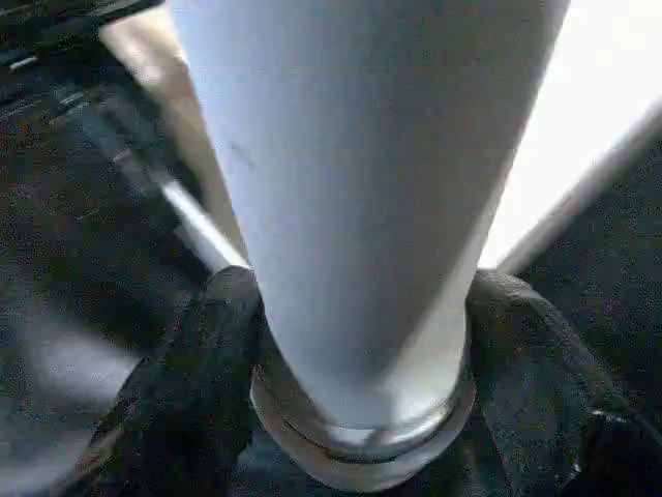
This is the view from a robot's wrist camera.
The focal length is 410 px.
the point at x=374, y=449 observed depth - 0.089 m
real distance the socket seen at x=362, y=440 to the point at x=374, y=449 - 0.003 m
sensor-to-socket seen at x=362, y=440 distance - 0.089 m
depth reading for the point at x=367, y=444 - 0.089 m
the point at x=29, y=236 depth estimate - 0.146 m
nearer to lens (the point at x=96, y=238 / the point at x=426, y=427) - the point at x=426, y=427
